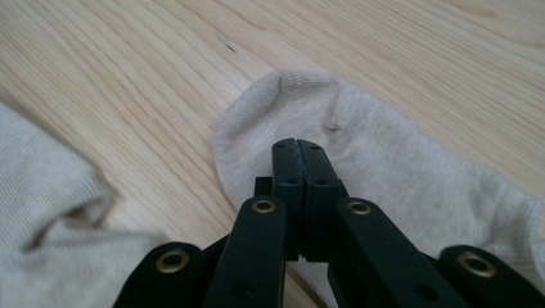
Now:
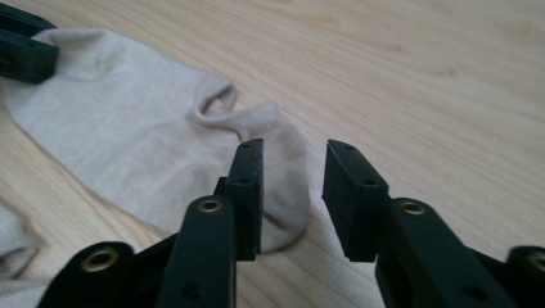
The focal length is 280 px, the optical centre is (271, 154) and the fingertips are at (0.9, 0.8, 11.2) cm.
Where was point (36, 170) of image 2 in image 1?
[103, 118]
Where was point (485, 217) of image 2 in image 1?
out of view
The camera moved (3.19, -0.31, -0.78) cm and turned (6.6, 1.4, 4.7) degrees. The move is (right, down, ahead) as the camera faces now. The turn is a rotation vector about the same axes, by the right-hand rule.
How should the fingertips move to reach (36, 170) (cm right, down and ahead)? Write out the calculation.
Match in image 1: (103, 118)
Lens distortion: small
Corrected for the turn = (103, 118) rotated by (-6.6, -1.4, -4.7) degrees = (93, 164)
Shift in x = 93 - 36 = 57 px
Pixels from centre = 93 - 271 = -178 px
Depth = (focal length · move right - pixels from centre · move ahead) / shift = (280 · 3.19 - (-178) · (-0.78)) / 57 = (893.2 - 138.84) / 57 = 754.36 / 57 = 13.2 cm
Right of the camera = (x - centre x) · depth / focal length = (36 - 271) · 13.2 / 280 = -11.1 cm
Down from the camera = (y - centre y) · depth / focal length = (170 - 154) · 13.2 / 280 = 0.8 cm
Offset = (right, down, depth) - fingertips = (-11.1, 0.8, 13.2) - (0.9, 0.8, 11.2) = (-12.0, 0.0, 2.0) cm
Is that point where the fingertips would close? no
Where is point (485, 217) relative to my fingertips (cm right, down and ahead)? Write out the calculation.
Match in image 1: out of view, so can't triangulate
Depth by eye ≈ 11.9 cm
Right of the camera = (x - centre x) · depth / focal length = (485 - 271) · 11.9 / 280 = 9.1 cm
Down from the camera = (y - centre y) · depth / focal length = (217 - 154) · 11.9 / 280 = 2.7 cm
Offset = (right, down, depth) - fingertips = (9.1, 2.7, 11.9) - (0.9, 0.8, 11.2) = (8.2, 1.9, 0.7) cm
Is that point where the fingertips would close? no
